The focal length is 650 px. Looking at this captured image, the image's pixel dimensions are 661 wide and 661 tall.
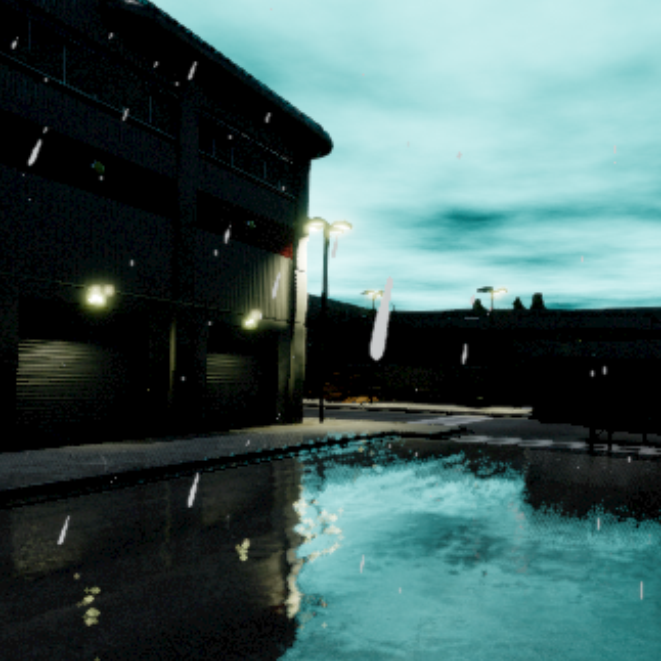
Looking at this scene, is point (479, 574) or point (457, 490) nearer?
point (479, 574)

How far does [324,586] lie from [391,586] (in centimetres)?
85

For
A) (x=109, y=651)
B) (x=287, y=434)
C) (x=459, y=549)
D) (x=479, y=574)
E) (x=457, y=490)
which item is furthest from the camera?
(x=287, y=434)

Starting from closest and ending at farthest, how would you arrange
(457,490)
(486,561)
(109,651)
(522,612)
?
(109,651) < (522,612) < (486,561) < (457,490)

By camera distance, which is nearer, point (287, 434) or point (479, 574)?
point (479, 574)

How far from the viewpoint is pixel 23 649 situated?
20.6 ft

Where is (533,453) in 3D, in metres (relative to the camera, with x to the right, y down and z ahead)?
(7.59, 4.61, 23.29)

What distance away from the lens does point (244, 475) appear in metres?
17.1

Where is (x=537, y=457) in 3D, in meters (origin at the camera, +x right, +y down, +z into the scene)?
(7.32, 4.51, 22.02)

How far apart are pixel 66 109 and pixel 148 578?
17.1 meters

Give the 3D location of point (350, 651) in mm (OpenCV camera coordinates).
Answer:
(213, 3091, 6065)

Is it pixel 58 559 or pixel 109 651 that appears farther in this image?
pixel 58 559

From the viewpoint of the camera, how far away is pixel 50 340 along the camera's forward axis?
2109 cm

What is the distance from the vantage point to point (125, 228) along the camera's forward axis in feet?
76.5

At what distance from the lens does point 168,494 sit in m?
14.4

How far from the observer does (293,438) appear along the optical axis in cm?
2445

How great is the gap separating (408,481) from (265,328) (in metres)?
15.1

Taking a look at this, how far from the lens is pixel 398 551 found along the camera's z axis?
966cm

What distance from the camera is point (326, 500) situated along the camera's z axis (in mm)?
13760

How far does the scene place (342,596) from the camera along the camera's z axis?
25.1 feet

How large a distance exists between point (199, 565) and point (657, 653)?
5.85 m

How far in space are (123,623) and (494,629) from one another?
3875 millimetres

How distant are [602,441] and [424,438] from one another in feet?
27.9
